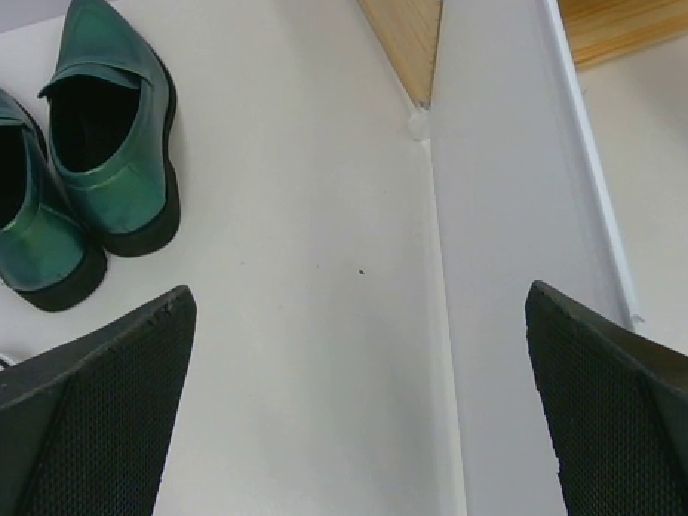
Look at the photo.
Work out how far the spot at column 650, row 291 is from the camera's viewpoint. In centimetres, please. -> 47.3 cm
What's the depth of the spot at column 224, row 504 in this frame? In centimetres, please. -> 42.7 cm
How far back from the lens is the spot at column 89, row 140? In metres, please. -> 0.501 m
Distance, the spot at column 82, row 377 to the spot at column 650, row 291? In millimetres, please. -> 480 mm
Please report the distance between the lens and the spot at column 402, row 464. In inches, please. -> 16.9 in
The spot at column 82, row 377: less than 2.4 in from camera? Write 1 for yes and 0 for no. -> 0
